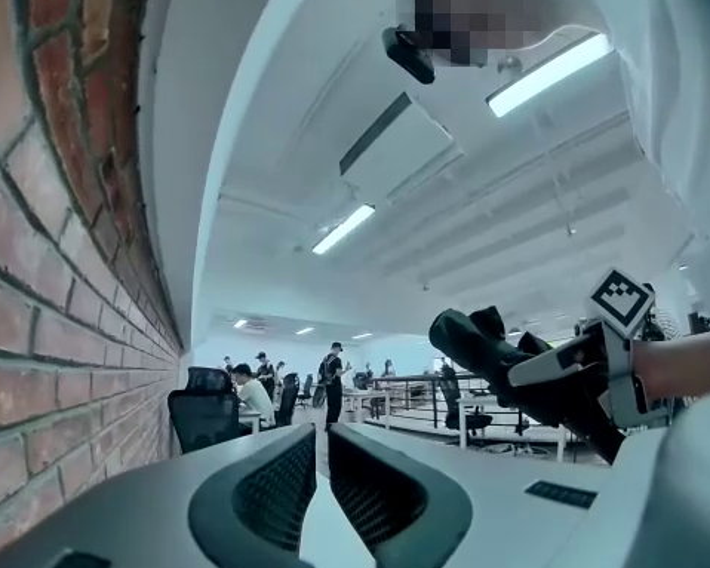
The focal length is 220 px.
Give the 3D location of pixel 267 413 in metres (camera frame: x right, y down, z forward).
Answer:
(-0.945, 1.428, 2.096)

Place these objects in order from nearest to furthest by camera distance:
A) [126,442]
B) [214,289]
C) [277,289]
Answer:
1. [126,442]
2. [214,289]
3. [277,289]

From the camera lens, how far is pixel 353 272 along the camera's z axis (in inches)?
170.18

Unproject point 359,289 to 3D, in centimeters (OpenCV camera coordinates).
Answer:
(8.9, 11.2, 433.8)

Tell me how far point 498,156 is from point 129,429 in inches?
142.76

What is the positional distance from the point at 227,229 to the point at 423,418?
4361 mm

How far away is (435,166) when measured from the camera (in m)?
1.865

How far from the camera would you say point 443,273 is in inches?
190.25

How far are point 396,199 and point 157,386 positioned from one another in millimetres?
2399

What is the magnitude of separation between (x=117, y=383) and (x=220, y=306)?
296.5 cm

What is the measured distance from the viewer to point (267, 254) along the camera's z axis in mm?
3402

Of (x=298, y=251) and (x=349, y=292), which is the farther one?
(x=349, y=292)

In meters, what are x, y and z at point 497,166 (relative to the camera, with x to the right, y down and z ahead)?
(1.792, -1.482, 2.533)

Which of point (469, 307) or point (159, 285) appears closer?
point (159, 285)

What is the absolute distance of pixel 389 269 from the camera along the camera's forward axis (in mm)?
4587

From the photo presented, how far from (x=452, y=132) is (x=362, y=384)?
435.3 centimetres

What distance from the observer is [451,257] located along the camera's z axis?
437.7cm

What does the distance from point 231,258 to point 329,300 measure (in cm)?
178.7

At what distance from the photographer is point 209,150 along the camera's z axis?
26.7cm

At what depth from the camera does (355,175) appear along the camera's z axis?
1878 millimetres

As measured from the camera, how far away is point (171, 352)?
4.052 feet

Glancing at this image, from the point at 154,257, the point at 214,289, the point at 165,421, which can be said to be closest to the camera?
the point at 154,257

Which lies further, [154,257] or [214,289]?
[214,289]
